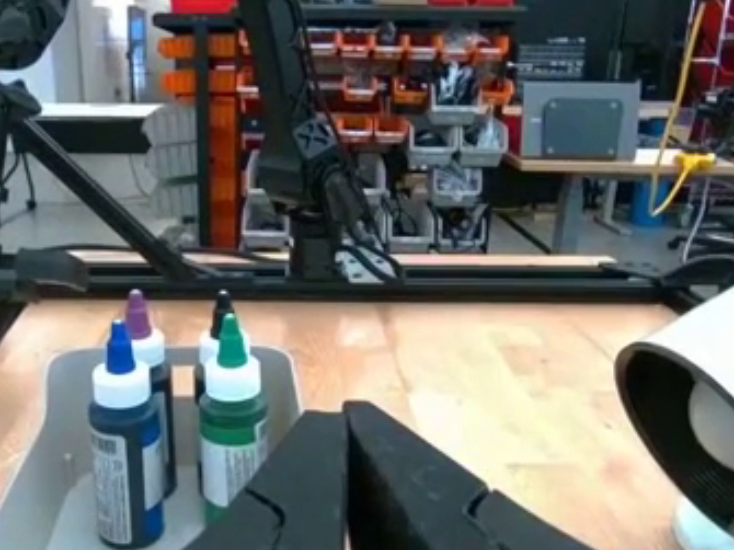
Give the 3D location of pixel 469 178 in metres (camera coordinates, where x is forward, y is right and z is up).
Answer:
(2.305, 0.312, 0.299)

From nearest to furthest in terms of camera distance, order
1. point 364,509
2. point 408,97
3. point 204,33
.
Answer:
point 364,509 → point 408,97 → point 204,33

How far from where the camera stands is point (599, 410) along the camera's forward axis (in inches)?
21.10

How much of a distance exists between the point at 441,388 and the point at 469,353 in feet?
0.26

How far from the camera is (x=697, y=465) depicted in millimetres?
372

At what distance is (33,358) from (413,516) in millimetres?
574

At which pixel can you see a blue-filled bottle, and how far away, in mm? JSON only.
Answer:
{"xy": [123, 441], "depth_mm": 326}

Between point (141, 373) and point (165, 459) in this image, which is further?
point (165, 459)

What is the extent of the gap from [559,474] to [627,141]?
203.2cm

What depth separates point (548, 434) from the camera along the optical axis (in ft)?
1.63

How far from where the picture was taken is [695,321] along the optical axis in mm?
340

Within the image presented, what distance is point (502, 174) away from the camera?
2651mm

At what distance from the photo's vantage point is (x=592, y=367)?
2.001 ft

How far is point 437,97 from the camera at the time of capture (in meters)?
2.21

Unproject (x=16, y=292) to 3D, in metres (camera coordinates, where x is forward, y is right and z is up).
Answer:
(0.429, -0.224, -0.011)

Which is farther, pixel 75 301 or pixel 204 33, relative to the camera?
pixel 204 33

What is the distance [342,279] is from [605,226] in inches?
135.14

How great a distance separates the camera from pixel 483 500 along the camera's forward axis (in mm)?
74
